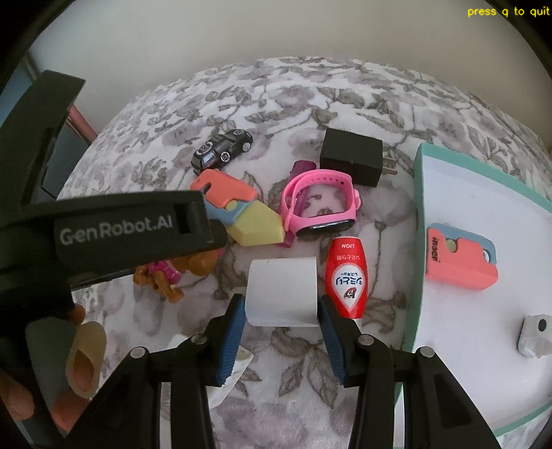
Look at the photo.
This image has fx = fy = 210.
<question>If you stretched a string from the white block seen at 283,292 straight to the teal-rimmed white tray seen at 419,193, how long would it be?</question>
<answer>Straight line: 12.1 centimetres.</answer>
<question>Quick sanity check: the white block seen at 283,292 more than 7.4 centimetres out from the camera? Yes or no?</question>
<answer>yes</answer>
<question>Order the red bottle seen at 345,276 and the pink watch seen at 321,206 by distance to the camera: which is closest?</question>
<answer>I'd say the red bottle.</answer>
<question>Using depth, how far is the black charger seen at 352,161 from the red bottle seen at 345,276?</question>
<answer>It's about 8.9 centimetres.</answer>
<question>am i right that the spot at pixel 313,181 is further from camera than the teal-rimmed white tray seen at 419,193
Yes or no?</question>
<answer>yes</answer>
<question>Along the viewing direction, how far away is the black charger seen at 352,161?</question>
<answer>Depth: 14.9 centimetres.</answer>
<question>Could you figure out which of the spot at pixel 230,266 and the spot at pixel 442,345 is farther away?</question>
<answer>The spot at pixel 230,266, I'd say.</answer>
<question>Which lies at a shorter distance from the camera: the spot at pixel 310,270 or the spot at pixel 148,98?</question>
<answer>The spot at pixel 310,270 is the nearer one.</answer>
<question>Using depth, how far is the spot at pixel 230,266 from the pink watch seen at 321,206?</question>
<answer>roughly 8.7 centimetres</answer>
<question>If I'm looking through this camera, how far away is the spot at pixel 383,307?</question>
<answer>Approximately 12.9 centimetres.</answer>
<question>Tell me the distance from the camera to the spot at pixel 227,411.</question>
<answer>It's roughly 11.9 centimetres from the lens.</answer>
